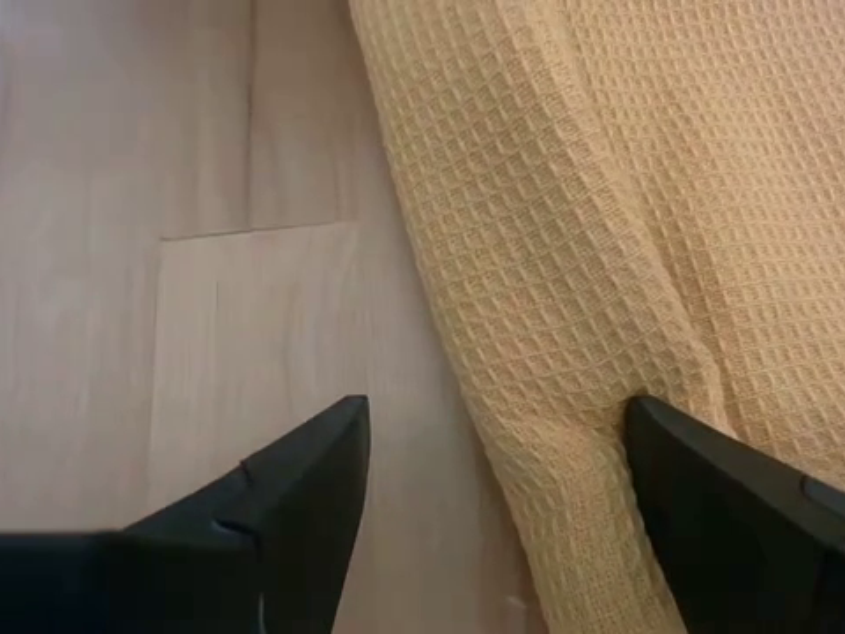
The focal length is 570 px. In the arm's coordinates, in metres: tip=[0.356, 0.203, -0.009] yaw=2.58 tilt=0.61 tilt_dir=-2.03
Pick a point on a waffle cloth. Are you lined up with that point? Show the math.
Waffle cloth: at (703, 173)
Spot straight below the gripper: (503, 416)
Error right in the picture ≈ 0.043 m
Error up in the picture ≈ 0.052 m
Picture right, in the arm's axes = (cos(yaw), sin(yaw)) = (cos(2.58), sin(2.58)) = (-0.846, 0.533)
Picture up, in the arm's axes = (-sin(yaw), cos(yaw)) = (-0.533, -0.846)
Move = error right * picture right + error up * picture up = 0.043 * (-0.846, 0.533) + 0.052 * (-0.533, -0.846) = (-0.064, -0.021) m
Goal = tip + move = (0.356, 0.203) + (-0.064, -0.021) = (0.292, 0.182) m
Length of the move = sqrt((-0.064)^2 + (-0.021)^2) = 0.067 m
Lined up (within 0.02 m)? 0.067 >= 0.02, so no
